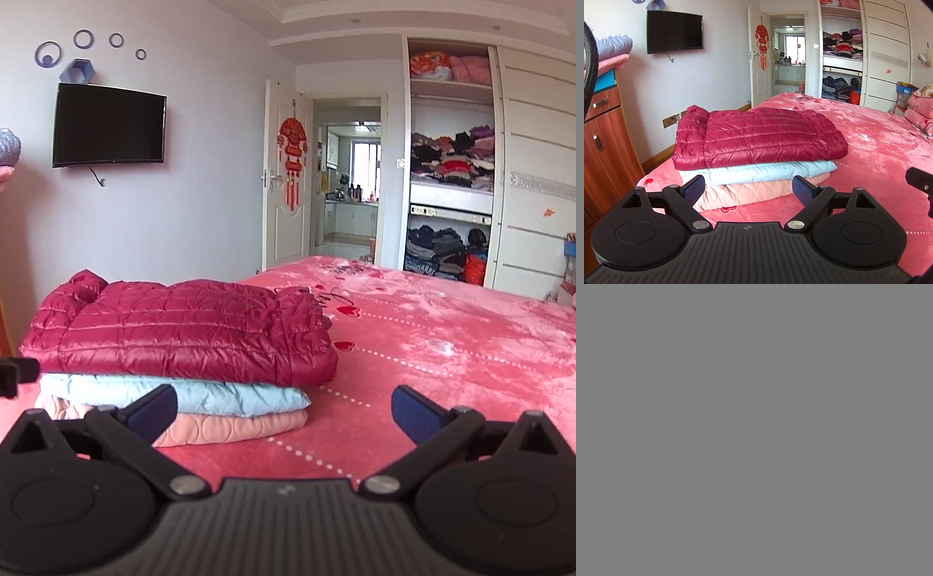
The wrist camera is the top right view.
What's the range from the camera to the bed near (x=867, y=157)? -> 24.4 inches.
I want to know how far point (x=700, y=74) is from the camera. -> 64.2 inches.
Find the distance between point (x=714, y=131) and the bed near (x=867, y=157). -> 27.3 inches.
How far would I have to move to get from point (x=732, y=72) to point (x=712, y=212) in a straight line? -> 80.9 inches.
